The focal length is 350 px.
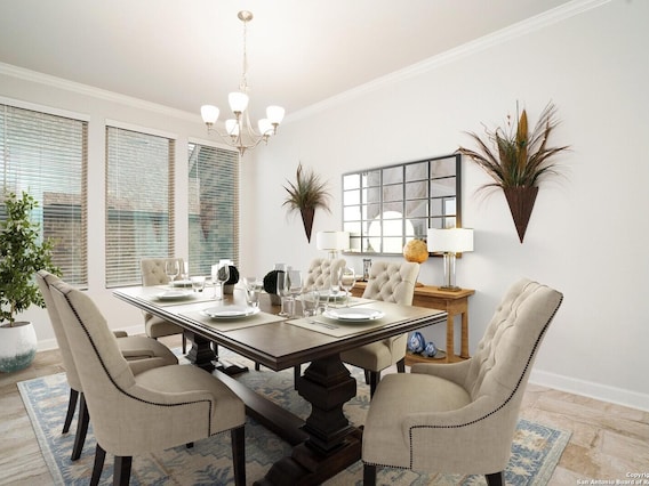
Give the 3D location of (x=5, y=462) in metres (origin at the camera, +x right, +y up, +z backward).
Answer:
(-1.66, -1.15, -1.77)

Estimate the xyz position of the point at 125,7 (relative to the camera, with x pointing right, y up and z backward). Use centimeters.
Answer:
(-149, 176, -258)

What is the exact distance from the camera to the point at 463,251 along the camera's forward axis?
10.4 ft

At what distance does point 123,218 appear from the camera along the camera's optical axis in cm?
429

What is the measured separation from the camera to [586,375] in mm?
2756

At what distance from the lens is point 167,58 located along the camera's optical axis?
131 inches

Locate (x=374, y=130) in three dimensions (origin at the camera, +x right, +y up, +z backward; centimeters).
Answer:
(56, 128, -406)

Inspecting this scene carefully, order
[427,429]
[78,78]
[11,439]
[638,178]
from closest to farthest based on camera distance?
[427,429]
[11,439]
[638,178]
[78,78]

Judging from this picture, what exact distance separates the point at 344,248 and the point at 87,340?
310 centimetres

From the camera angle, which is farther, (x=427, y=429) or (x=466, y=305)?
(x=466, y=305)

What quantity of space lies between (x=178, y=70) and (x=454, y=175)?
295 centimetres

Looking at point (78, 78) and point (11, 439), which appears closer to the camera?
point (11, 439)

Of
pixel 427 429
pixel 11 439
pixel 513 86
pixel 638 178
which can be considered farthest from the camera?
pixel 513 86

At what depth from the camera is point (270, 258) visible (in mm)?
5371

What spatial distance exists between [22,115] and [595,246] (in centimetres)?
545

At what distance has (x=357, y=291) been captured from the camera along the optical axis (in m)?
3.66

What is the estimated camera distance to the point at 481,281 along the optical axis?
3.27m

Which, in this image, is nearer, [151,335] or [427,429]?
[427,429]

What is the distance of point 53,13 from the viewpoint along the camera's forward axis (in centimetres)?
264

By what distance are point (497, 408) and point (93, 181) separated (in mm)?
4485

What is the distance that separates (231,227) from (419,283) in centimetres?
318

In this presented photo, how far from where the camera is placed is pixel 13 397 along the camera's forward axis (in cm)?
252

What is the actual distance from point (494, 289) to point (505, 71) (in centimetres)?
190
